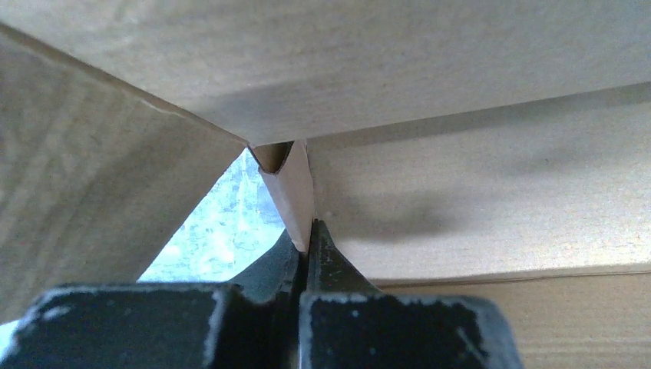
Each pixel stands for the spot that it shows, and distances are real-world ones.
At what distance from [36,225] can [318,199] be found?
9.9 cm

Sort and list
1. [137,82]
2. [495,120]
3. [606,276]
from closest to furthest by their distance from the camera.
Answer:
1. [137,82]
2. [495,120]
3. [606,276]

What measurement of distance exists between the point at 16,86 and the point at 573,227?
186mm

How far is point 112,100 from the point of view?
6.1 cm

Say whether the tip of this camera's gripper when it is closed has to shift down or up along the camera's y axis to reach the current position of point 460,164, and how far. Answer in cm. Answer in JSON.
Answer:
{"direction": "up", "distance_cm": 2.6}

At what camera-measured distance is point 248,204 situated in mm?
157

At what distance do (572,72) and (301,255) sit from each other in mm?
84

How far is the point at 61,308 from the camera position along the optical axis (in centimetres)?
3.3

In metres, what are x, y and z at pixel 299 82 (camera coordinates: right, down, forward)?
(-0.005, -0.021, 0.067)

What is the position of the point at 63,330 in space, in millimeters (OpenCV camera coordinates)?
(-25, 14, 31)

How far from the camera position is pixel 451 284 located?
164mm

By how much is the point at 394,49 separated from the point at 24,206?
74 millimetres

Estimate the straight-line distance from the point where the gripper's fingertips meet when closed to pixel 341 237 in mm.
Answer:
17

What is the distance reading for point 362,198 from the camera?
0.147 meters

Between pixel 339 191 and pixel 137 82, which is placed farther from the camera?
pixel 339 191

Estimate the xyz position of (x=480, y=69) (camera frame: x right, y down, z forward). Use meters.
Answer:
(0.032, -0.024, 0.067)

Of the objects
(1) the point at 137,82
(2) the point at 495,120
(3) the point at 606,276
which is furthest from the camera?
(3) the point at 606,276

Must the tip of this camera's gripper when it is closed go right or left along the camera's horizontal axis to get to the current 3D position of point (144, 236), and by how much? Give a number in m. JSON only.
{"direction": "left", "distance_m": 0.042}

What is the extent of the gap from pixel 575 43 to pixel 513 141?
75mm

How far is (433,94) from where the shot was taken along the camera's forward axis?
0.245 feet

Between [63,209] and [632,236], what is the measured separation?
0.203 m

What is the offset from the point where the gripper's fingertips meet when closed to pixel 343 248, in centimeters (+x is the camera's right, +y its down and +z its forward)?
(1.5, 1.2, 1.0)

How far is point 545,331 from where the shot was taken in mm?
145

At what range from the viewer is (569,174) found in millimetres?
135

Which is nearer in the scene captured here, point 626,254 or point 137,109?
point 137,109

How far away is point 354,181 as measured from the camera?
0.143 meters

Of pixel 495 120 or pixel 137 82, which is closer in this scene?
pixel 137 82
